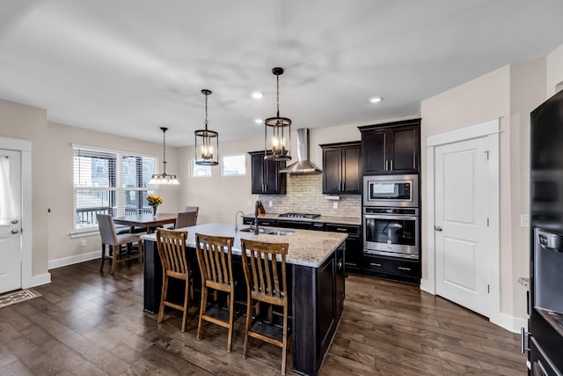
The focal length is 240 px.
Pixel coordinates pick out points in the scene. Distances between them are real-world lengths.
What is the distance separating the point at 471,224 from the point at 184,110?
435 cm

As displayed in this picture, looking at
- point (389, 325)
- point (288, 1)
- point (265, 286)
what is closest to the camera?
point (288, 1)

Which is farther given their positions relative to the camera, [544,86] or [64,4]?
[544,86]

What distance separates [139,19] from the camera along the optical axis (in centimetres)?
179

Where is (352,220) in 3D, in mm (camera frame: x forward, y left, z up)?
(4328, -1288, -592)

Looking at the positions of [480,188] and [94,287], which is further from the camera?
[94,287]

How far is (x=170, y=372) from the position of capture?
1.92 metres

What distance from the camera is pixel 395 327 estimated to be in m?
2.55

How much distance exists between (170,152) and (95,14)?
5350 mm

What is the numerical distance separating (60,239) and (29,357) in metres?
3.21

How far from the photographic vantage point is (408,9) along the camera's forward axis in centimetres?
170

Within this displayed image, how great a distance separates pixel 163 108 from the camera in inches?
148

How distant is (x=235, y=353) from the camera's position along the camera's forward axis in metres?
2.15

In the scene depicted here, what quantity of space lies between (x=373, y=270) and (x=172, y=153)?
5.96 metres

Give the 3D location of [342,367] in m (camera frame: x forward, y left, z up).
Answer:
(1.98, -0.51, -1.49)

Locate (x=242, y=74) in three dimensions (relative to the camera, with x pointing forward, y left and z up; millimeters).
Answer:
(2662, 438, 1270)

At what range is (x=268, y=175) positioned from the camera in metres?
5.27

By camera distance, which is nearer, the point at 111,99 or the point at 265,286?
the point at 265,286

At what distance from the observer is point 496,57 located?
2.35 metres

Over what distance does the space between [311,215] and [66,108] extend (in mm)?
4486

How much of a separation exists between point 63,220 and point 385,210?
5.93 m

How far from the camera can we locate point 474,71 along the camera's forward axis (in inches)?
104

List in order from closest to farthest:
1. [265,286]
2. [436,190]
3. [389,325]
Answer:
[265,286]
[389,325]
[436,190]
